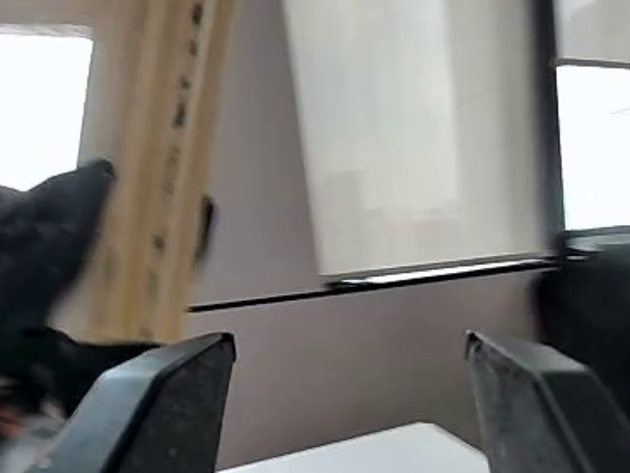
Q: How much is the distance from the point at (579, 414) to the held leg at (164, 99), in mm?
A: I get 187 millimeters.
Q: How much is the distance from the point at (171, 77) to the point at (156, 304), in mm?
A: I get 85 millimeters.
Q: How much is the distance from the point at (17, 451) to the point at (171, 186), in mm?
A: I get 116 millimeters.
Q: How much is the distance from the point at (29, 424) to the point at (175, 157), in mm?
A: I get 115 millimeters.
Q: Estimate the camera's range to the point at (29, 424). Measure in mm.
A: About 200 millimeters from the camera.
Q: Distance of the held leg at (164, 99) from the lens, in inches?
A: I'd say 8.2 inches.
